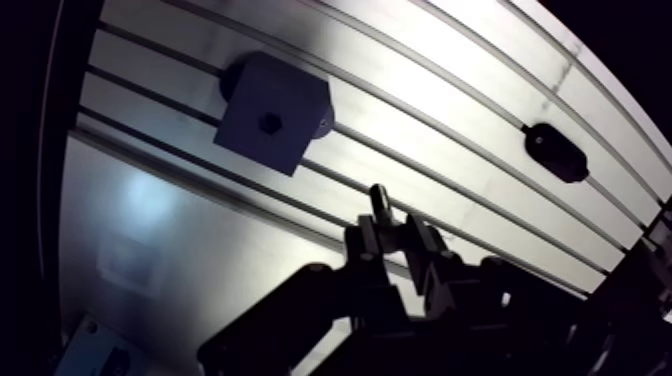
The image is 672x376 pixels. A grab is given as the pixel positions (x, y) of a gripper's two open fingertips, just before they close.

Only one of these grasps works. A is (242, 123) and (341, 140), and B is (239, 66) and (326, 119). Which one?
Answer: B

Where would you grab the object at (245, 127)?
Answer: [[227, 90], [320, 132]]

